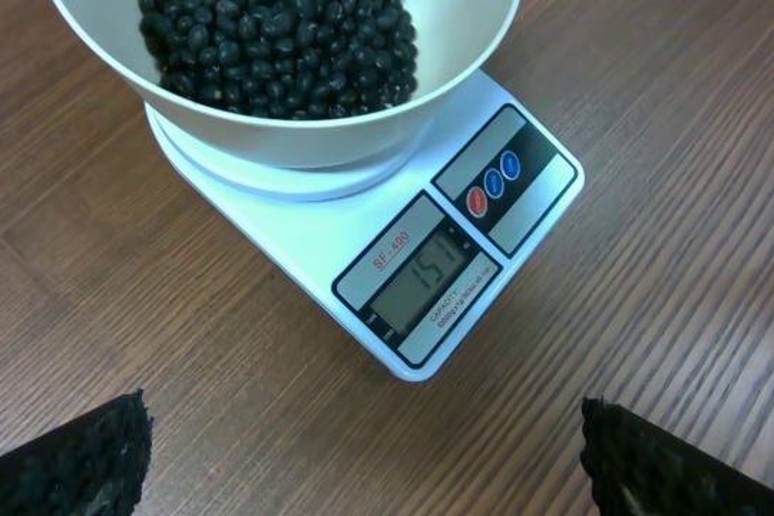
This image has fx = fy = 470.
Query: Would the gripper still be short of the grey display at pixel (422,277) after advancing 8 centimeters in the direction it points? Yes or no?
Result: Yes
Query: Can you confirm the grey display at pixel (422,277) lies to the right of the end effector? Yes or no?
Result: Yes
Query: What lateral correction lines the TCP up with the scale at pixel (297,215)? Give it in centimeters.
Result: left 3.6
